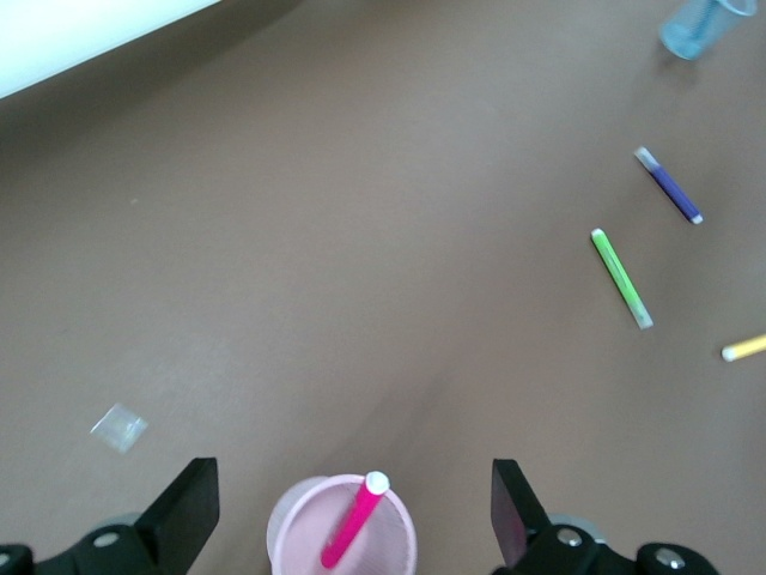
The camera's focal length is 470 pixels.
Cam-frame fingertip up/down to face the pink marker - down
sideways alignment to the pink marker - right by 0.4 cm
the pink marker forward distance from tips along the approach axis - 11.5 cm
